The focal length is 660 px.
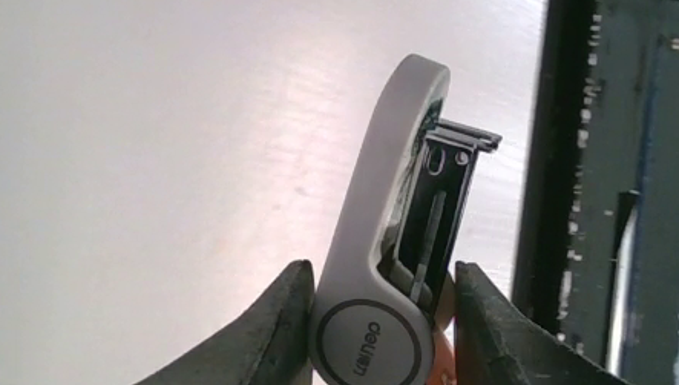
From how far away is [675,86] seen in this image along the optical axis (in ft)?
1.38

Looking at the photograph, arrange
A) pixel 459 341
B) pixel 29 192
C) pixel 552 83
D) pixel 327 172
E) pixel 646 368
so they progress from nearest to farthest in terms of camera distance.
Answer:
1. pixel 459 341
2. pixel 29 192
3. pixel 327 172
4. pixel 552 83
5. pixel 646 368

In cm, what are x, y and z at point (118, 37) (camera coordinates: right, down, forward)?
(-7.8, -5.5, 24.2)

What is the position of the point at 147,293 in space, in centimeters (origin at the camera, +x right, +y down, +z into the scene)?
(-6.9, 3.7, 24.5)

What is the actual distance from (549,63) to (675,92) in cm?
11.2

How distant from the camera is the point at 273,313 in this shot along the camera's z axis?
0.11 meters

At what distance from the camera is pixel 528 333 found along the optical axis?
9.7 cm

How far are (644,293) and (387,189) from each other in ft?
1.11

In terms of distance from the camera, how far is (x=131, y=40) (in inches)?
9.63

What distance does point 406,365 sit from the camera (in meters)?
0.13

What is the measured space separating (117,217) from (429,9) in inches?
6.85

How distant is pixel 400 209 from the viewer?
0.413 feet

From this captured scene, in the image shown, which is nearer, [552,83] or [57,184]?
[57,184]

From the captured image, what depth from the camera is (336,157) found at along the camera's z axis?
0.945 ft

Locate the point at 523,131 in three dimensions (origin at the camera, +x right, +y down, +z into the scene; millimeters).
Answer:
(99, -33, 349)

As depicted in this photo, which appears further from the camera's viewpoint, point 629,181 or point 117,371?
point 629,181

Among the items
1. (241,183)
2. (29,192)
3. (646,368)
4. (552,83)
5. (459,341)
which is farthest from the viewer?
(646,368)

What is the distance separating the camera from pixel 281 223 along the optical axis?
0.898 ft

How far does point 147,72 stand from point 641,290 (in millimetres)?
316

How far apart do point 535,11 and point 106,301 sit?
0.26 m

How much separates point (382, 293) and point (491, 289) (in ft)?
0.07

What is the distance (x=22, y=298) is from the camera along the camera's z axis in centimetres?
22.4

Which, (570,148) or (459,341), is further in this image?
(570,148)
